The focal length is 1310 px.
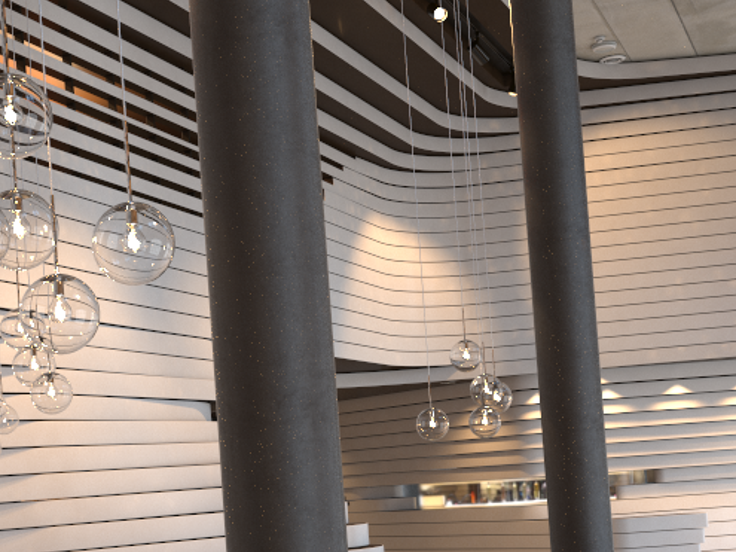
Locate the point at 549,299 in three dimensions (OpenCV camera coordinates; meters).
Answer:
(1.09, 0.15, 8.11)

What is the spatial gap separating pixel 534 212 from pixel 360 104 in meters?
6.20

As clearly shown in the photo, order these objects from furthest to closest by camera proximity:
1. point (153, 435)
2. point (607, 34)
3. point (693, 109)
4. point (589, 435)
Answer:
point (693, 109), point (607, 34), point (153, 435), point (589, 435)

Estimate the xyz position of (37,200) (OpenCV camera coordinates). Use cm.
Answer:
(-68, -16, 271)

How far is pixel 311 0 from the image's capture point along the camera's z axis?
11777 millimetres

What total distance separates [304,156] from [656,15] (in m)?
11.0

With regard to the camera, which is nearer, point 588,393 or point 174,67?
point 588,393

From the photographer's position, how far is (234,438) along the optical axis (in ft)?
12.8

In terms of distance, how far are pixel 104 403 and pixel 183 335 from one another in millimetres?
1528

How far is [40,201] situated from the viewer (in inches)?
107

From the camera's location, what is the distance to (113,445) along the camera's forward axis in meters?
9.20

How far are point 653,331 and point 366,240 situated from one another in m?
3.61

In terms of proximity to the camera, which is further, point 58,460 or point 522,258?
point 522,258

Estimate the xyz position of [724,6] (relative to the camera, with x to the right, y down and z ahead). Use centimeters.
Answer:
(361, -270, 1422)

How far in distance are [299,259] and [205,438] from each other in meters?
6.65

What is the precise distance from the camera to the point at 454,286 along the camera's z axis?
1619cm

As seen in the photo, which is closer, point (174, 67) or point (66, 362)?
point (66, 362)

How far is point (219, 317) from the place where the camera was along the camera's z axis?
397 cm

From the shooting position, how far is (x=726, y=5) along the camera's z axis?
46.5ft

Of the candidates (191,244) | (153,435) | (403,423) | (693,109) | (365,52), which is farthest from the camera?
(403,423)

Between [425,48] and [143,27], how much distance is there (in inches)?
147

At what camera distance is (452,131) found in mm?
15945

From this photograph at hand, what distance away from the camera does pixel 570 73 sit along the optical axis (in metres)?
8.32
